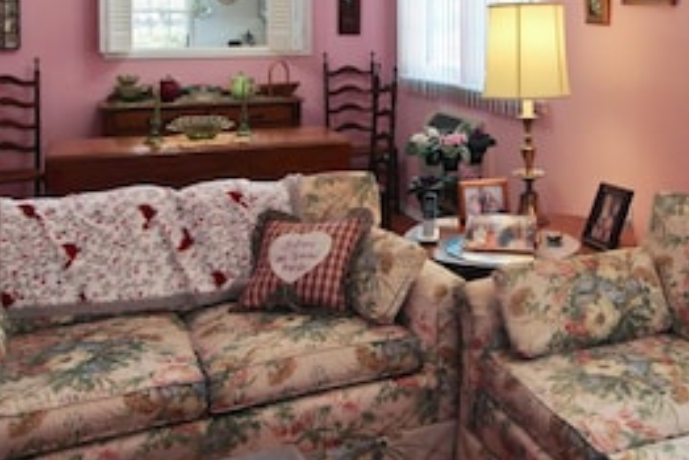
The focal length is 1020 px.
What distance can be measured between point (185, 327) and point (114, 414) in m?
0.57

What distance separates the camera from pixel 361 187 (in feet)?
11.9

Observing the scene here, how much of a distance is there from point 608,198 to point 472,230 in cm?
49

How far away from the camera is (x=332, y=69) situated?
695 cm

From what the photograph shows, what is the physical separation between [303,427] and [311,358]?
7.4 inches

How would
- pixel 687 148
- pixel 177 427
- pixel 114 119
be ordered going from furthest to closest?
pixel 114 119 → pixel 687 148 → pixel 177 427

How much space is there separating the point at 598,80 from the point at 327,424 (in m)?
2.02

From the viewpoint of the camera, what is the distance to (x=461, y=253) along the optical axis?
3.35m

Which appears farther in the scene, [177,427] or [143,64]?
[143,64]

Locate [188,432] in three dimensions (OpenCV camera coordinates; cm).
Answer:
(-40, 53, 276)

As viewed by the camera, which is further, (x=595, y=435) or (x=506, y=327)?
(x=506, y=327)

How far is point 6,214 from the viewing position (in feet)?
10.7

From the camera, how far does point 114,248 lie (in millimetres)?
3326

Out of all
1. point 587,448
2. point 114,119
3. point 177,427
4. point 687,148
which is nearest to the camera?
point 587,448

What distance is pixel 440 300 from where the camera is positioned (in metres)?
3.00

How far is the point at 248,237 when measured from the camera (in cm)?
345

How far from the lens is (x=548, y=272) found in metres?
2.83

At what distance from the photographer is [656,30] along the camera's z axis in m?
3.68

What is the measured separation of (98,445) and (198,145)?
10.8 ft

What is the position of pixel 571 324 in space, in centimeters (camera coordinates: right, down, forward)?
(63, 26, 278)

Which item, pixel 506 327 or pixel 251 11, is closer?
pixel 506 327

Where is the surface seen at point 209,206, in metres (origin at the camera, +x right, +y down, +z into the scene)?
(-0.43, -0.08, 3.45)

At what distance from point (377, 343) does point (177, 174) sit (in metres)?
3.03
